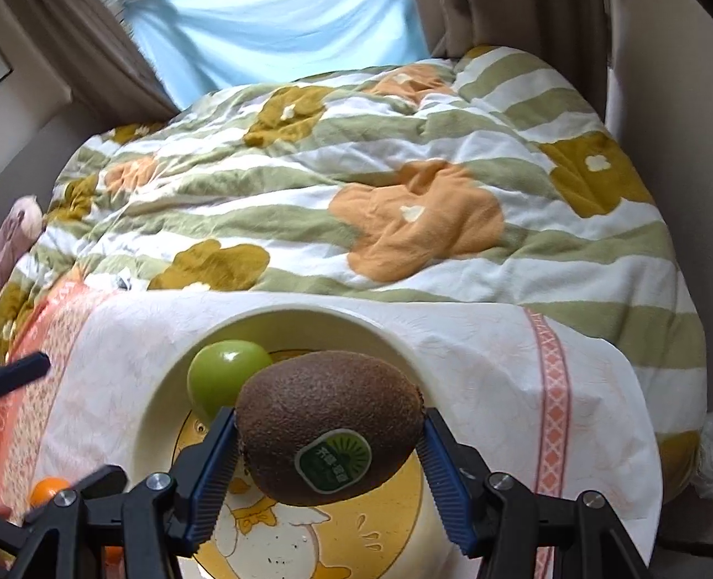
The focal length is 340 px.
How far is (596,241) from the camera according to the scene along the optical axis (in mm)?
399

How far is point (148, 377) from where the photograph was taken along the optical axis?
0.776ft

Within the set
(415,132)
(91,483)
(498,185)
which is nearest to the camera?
(91,483)

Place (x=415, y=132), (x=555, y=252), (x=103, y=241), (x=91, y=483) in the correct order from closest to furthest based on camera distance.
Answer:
(x=91, y=483) → (x=555, y=252) → (x=415, y=132) → (x=103, y=241)

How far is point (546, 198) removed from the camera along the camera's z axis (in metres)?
0.463

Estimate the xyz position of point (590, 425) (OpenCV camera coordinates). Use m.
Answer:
(0.132, 0.069, 0.143)

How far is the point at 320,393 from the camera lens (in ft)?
0.297

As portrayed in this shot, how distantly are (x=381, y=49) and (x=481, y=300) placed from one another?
1.093m

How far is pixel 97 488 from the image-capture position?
0.276ft

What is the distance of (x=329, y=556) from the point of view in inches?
5.37

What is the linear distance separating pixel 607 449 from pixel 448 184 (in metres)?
0.462

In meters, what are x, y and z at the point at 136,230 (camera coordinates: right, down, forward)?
(-0.572, -0.172, 0.750)

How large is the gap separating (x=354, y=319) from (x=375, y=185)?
458mm

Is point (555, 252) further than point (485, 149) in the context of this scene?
No

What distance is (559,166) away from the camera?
51.2cm

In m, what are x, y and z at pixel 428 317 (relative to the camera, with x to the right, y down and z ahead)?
(0.049, 0.019, 0.226)

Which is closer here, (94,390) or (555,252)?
(94,390)

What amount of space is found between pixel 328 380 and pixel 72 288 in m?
0.519

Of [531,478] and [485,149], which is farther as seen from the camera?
[485,149]

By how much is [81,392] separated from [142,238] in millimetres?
590

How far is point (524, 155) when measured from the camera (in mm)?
501

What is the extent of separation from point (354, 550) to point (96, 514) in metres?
0.134

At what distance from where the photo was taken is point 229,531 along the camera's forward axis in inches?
5.96
